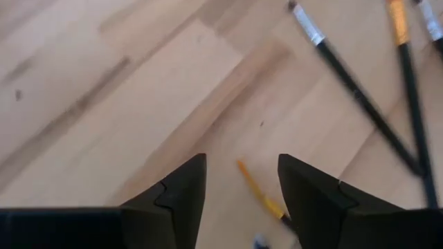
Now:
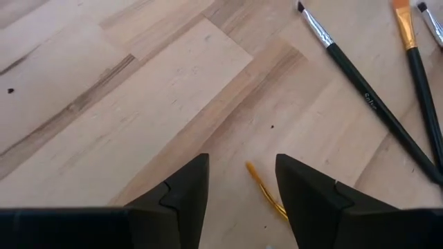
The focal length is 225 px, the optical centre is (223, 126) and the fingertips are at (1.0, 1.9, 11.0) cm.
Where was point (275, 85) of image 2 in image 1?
[265, 83]
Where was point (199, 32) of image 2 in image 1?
[191, 33]
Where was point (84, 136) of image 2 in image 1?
[86, 136]
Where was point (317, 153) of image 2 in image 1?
[306, 148]
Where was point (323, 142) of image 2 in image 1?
[312, 137]
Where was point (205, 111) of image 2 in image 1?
[199, 110]
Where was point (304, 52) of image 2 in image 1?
[294, 50]
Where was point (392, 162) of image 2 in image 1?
[377, 157]
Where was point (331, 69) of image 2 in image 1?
[321, 66]
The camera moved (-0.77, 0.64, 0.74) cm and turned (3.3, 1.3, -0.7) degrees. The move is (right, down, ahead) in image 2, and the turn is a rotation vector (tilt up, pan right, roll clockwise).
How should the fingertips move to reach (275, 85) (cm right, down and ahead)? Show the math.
Match in image 1: (265, 83)
Lens distortion: small
Without the rotation = (265, 83) rotated by (-3.3, -1.3, 0.7) degrees = (260, 97)
Parallax in x = 260 - 275 = -15 px
Pixels from centre = 260 - 223 = 37 px
Depth = (focal length * move right - pixels from centre * move ahead) / parallax = (225 * (-0.77) - 37 * 0.74) / (-15) = (-173.25 - 27.38) / (-15) = -200.63 / (-15) = 13.4 cm
Right of the camera = (x - centre x) * depth / focal length = (275 - 223) * 13.4 / 225 = 3.1 cm
Down from the camera = (y - centre y) * depth / focal length = (85 - 126) * 13.4 / 225 = -2.4 cm
Offset = (right, down, depth) - fingertips = (3.1, -2.4, 13.4) - (1.0, 1.9, 11.0) = (2.1, -4.3, 2.4) cm
Would the fingertips close on that exact spot? no
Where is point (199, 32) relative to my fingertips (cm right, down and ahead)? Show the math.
Match in image 1: (191, 33)
Lens distortion: small
Without the rotation = (191, 33) rotated by (-3.3, -1.3, 0.7) degrees = (188, 47)
Parallax in y = 47 - 32 = 15 px
Pixels from centre = 47 - 126 = -79 px
Depth = (focal length * move down - pixels from centre * move ahead) / parallax = (225 * 0.64 - (-79) * 0.74) / 15 = (144 - (-58.46)) / 15 = 202.46 / 15 = 13.5 cm
Right of the camera = (x - centre x) * depth / focal length = (199 - 223) * 13.5 / 225 = -1.4 cm
Down from the camera = (y - centre y) * depth / focal length = (32 - 126) * 13.5 / 225 = -5.6 cm
Offset = (right, down, depth) - fingertips = (-1.4, -5.6, 13.5) - (1.0, 1.9, 11.0) = (-2.4, -7.5, 2.5) cm
Would the fingertips close on that exact spot? no
